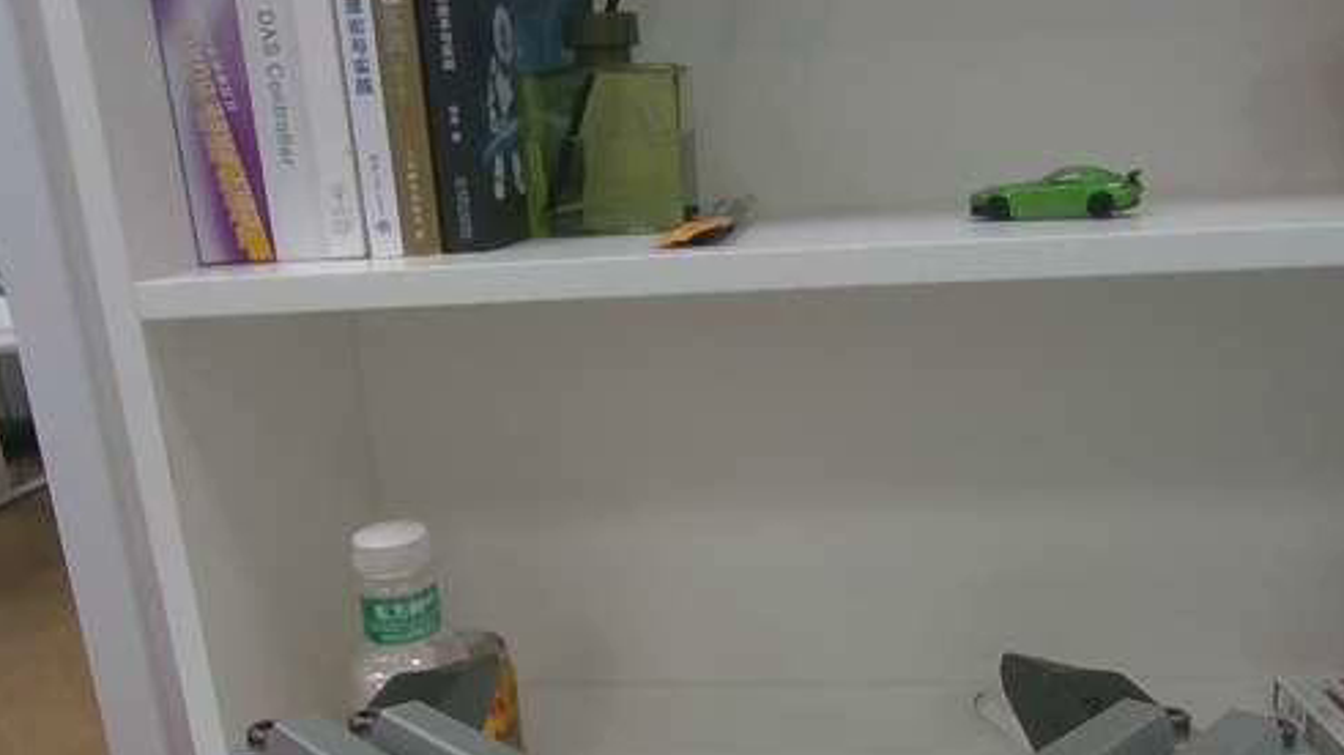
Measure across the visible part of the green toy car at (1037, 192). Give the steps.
True span ~ 7.7 cm
Opposite edges: (978, 192), (1142, 192)
Apparent span = 1142 - 978 = 164 px
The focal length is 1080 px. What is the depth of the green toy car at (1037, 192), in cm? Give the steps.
Depth = focal length * true span / apparent span = 1080 * 7.7 / 164 = 50.7 cm
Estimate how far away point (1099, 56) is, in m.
0.661
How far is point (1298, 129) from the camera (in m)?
0.662
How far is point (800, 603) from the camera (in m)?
0.779
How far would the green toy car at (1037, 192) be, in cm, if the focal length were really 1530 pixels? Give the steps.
Depth = focal length * true span / apparent span = 1530 * 7.7 / 164 = 71.8 cm
